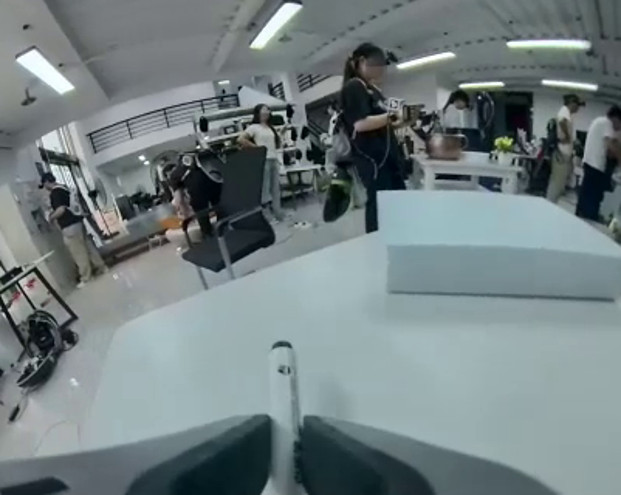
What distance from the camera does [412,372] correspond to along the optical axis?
0.158m

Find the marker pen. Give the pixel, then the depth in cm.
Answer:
[284,418], 8.9 cm

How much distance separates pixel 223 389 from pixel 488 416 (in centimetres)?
20.3

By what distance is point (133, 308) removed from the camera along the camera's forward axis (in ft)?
5.734

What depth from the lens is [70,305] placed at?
2.040 metres

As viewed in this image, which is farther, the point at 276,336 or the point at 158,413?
the point at 276,336

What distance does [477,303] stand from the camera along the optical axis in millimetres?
219

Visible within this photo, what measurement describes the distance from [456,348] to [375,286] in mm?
118

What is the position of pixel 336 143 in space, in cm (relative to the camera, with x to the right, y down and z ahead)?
(18.7, -73.4, 163.8)

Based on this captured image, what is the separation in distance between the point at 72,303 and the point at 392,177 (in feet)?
12.342

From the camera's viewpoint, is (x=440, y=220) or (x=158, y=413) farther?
(x=440, y=220)

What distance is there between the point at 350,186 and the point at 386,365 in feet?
5.554

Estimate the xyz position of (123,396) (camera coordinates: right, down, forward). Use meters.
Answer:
(-0.183, 0.137, 0.155)

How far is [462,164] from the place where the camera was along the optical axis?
4.090 ft

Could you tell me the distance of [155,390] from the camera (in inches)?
6.38

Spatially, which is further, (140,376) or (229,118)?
(229,118)

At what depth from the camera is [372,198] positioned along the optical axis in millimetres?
1628

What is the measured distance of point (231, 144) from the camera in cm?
397.4
